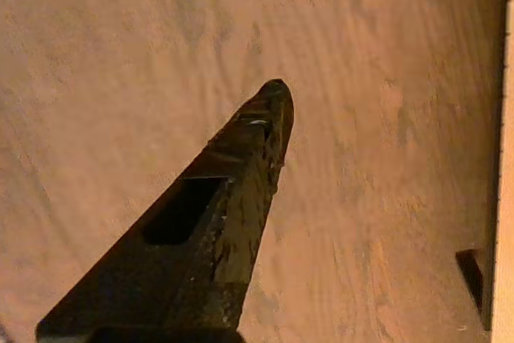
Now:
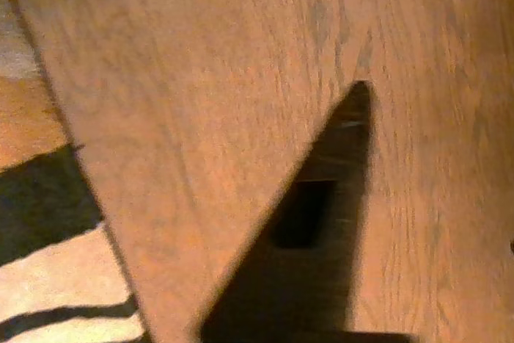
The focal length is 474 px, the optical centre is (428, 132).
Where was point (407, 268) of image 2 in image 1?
[338, 288]
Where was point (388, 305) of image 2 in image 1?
[321, 326]
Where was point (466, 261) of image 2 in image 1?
[406, 275]
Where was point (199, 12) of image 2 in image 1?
[26, 9]
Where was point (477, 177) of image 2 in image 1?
[409, 185]
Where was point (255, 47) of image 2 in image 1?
[111, 50]
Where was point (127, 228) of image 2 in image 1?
out of view
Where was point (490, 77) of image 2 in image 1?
[412, 72]
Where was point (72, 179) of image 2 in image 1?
out of view
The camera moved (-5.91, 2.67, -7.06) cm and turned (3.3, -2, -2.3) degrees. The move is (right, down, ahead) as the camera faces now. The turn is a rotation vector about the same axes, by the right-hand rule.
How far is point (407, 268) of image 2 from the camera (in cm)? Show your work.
Same point in image 1: (338, 288)
Lens distortion: small
Corrected for the turn = (338, 288) rotated by (-3.3, 2, 2.3) degrees = (347, 314)
Shift in x = 347 - 407 = -60 px
Pixels from centre = 347 - 428 = -81 px
Depth = (focal length × move right - pixels from centre × move ahead) / shift = (474 × (-5.91) - (-81) × (-7.06)) / (-60) = (-2801.34 - 571.86) / (-60) = -3373.2 / (-60) = 56.2 cm
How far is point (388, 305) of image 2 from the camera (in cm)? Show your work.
Same point in image 1: (321, 326)
Lens distortion: small
Corrected for the turn = (321, 326) rotated by (-3.3, 2, 2.3) degrees = (327, 353)
Shift in x = 327 - 388 = -61 px
Pixels from centre = 327 - 428 = -101 px
Depth = (focal length × move right - pixels from centre × move ahead) / shift = (474 × (-5.91) - (-101) × (-7.06)) / (-61) = (-2801.34 - 713.06) / (-61) = -3514.4 / (-61) = 57.6 cm
